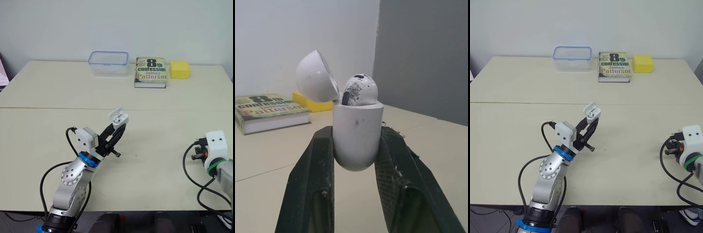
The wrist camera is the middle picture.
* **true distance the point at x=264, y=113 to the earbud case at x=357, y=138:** 44 cm
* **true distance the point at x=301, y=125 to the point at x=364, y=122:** 45 cm
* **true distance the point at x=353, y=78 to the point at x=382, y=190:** 5 cm
